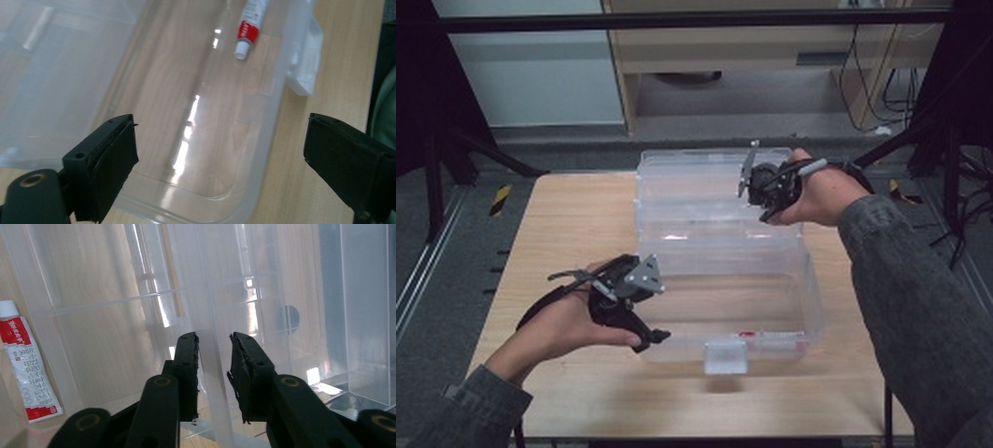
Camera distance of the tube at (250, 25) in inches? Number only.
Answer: 9.8
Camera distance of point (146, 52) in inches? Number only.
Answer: 11.0
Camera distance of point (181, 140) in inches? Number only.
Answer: 9.6
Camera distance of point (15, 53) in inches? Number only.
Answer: 12.1
